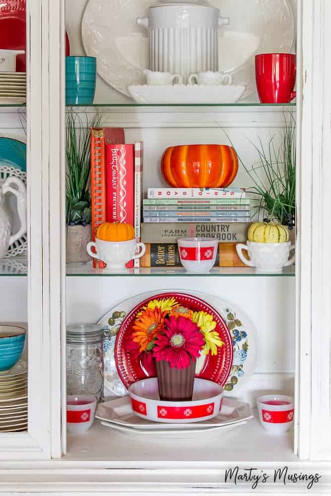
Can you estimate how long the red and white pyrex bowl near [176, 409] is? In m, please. 0.19
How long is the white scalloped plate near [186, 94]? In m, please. 0.23
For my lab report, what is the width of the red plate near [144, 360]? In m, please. 0.26
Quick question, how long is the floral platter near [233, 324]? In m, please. 0.34
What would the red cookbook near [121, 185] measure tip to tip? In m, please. 0.26
